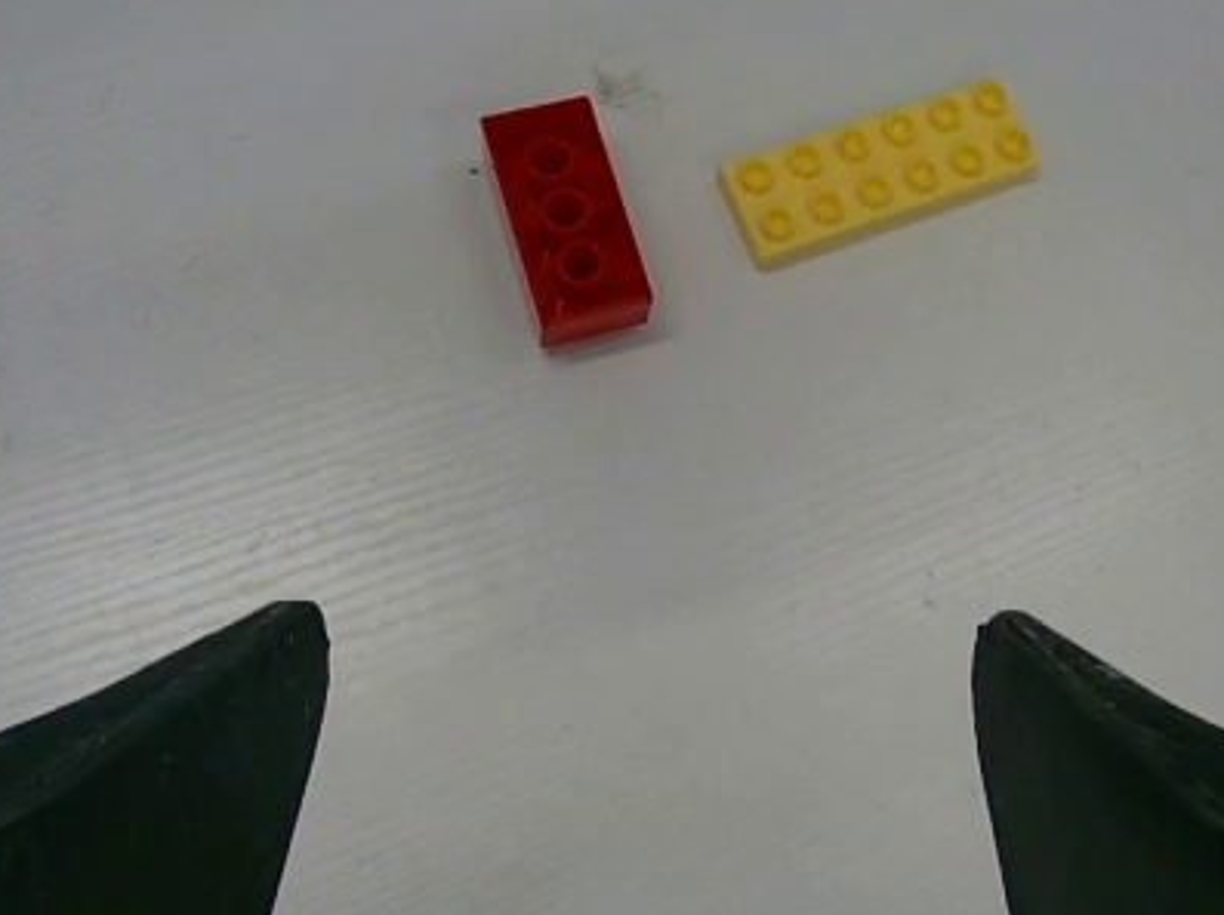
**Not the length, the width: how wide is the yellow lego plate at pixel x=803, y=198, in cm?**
Around 3.3 cm, I'd say.

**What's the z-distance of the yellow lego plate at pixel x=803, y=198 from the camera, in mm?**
I'd say 353 mm.

